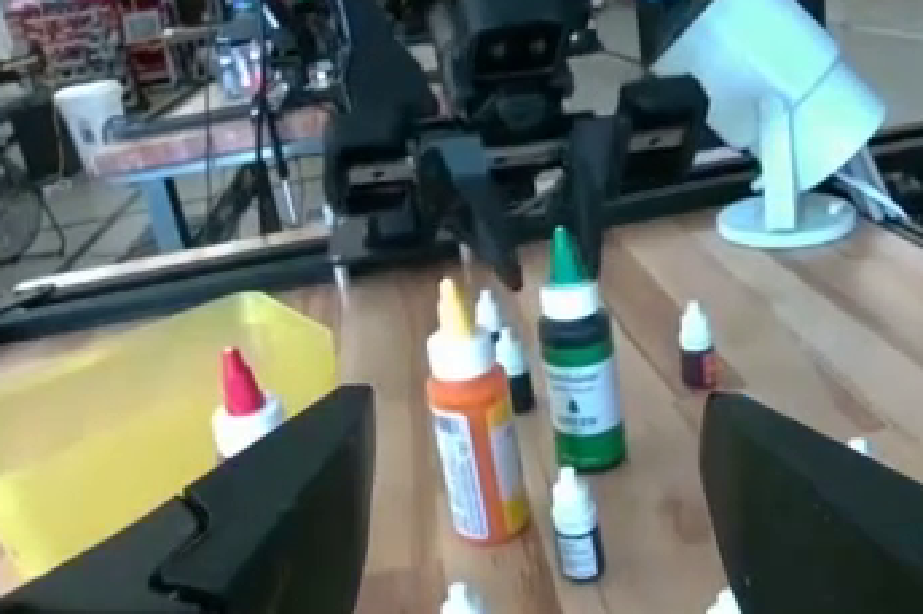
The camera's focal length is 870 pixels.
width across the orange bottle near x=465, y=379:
3.3 cm.
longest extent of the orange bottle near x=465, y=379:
12.0 cm.
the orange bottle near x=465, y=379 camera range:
36.4 cm.
